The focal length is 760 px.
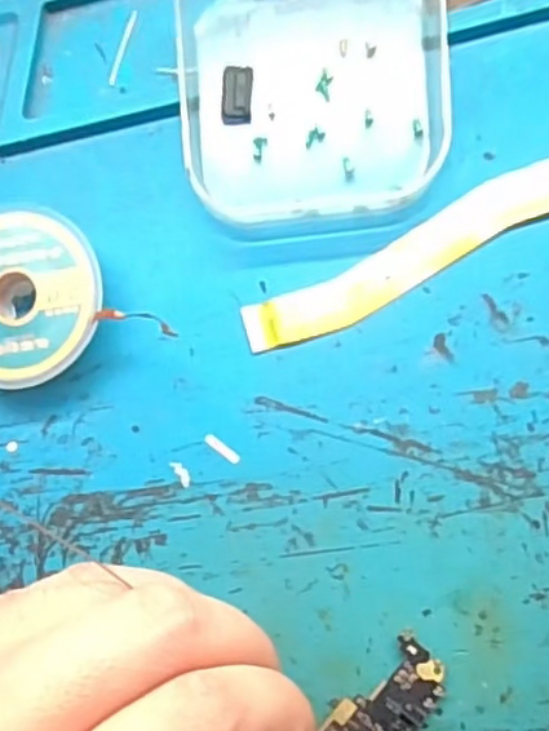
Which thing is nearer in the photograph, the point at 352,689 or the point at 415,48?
the point at 352,689

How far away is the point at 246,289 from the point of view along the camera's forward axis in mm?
206

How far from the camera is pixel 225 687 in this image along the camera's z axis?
0.13 m

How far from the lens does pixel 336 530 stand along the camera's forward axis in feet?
0.62

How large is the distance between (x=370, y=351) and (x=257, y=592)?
6.8 cm

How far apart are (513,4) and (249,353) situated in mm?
105

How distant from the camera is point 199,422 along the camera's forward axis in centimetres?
19.9

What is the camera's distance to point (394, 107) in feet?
0.70

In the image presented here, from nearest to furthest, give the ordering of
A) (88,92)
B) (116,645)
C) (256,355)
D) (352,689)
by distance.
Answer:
1. (116,645)
2. (352,689)
3. (256,355)
4. (88,92)

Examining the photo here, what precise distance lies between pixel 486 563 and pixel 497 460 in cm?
2.6

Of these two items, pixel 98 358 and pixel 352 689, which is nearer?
pixel 352 689

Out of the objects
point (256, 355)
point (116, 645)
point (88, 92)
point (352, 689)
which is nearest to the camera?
point (116, 645)

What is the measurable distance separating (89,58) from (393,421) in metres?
0.13

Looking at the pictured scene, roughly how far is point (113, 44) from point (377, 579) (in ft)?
0.52

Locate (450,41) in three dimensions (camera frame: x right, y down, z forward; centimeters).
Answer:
(4.2, -7.6, 21.6)

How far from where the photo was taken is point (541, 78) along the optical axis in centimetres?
21.5

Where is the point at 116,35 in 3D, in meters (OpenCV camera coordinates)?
(-0.043, -0.085, 0.227)

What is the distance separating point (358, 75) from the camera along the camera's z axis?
0.704 feet

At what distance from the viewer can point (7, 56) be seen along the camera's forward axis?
0.734 ft

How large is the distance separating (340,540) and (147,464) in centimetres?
5.4

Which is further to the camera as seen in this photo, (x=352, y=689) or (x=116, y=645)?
(x=352, y=689)

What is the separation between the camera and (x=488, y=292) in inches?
7.97

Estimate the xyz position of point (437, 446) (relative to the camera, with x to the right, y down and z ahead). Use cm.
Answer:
(4.0, 2.1, 19.3)
